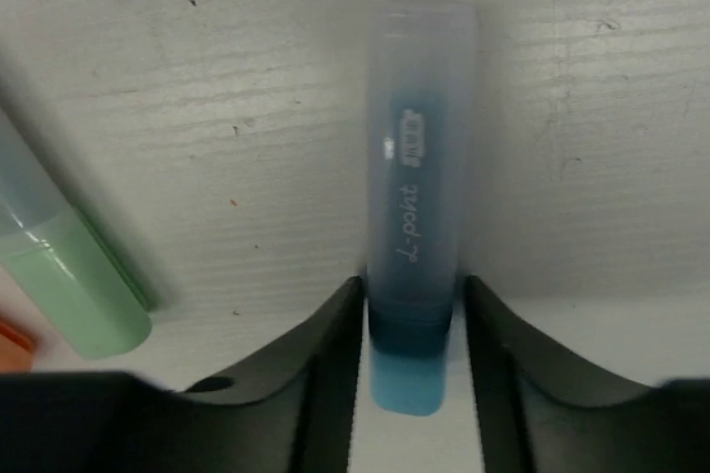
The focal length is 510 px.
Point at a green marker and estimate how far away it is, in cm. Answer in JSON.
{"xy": [53, 255], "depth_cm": 13.3}
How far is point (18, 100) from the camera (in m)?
0.125
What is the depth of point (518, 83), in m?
0.119
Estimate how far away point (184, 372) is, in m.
0.175
